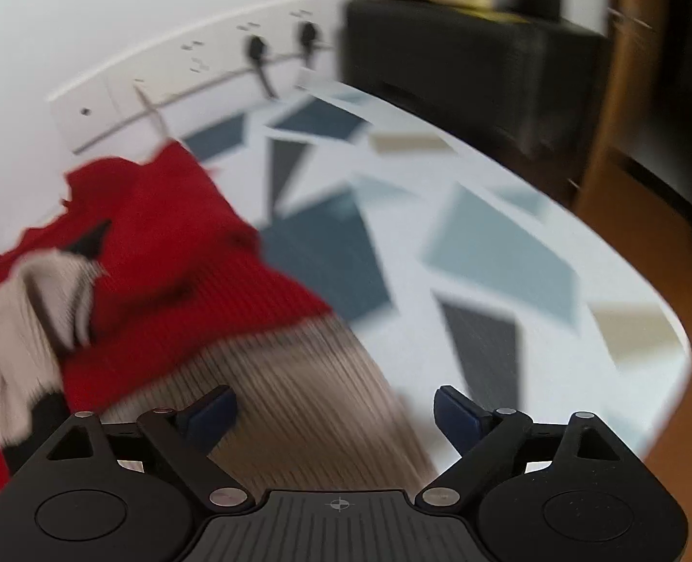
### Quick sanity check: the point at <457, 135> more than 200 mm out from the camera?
yes

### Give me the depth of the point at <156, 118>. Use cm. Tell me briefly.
The depth of the point at <156, 118> is 43.9 cm.

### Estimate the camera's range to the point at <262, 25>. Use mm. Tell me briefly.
Seen from the camera, the point at <262, 25> lies at a depth of 427 mm.

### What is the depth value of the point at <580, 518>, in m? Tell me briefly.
The point at <580, 518> is at a depth of 0.043 m.

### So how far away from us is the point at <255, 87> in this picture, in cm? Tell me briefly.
From the lens, the point at <255, 87> is about 49.1 cm away.

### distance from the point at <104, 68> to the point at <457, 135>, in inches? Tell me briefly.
The real-world distance between the point at <104, 68> and the point at <457, 135> is approximately 18.5 in.

